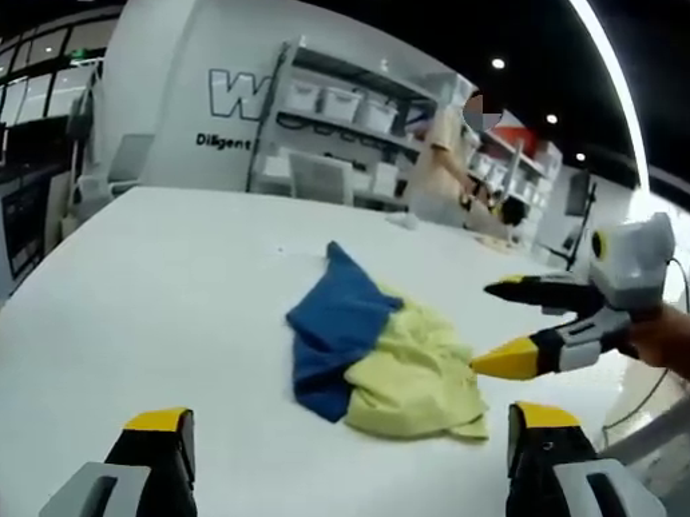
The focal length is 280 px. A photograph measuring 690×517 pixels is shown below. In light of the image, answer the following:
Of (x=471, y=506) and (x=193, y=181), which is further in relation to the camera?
(x=193, y=181)

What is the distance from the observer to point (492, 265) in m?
0.962

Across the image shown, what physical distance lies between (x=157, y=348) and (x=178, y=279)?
6.02 inches

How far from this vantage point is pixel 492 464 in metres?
0.188

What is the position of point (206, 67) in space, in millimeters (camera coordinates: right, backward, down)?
(-1255, -1913, -1754)

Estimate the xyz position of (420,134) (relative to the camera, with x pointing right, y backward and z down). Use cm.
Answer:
(84.0, -294.1, -142.9)

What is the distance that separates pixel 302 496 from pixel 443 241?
1.081 metres

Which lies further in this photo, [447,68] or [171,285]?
[447,68]

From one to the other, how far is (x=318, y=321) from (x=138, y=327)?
217 mm

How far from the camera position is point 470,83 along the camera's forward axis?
256.0cm

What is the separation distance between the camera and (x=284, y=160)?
2097mm

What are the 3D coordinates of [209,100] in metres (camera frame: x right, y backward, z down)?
(-1.231, -2.078, -1.450)

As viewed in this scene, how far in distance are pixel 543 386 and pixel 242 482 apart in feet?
1.346

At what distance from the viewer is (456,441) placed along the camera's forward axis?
214 mm

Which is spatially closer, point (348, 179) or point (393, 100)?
point (348, 179)

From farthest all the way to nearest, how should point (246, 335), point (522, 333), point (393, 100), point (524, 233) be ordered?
point (524, 233), point (393, 100), point (522, 333), point (246, 335)

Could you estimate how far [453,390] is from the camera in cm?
26.7

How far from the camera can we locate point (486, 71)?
9.584 ft

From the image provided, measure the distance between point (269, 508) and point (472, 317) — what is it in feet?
1.546

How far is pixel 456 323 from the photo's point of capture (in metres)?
0.448

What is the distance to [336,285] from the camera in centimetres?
43.2

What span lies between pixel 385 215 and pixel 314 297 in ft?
3.091

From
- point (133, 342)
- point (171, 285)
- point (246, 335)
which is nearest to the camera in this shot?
point (133, 342)
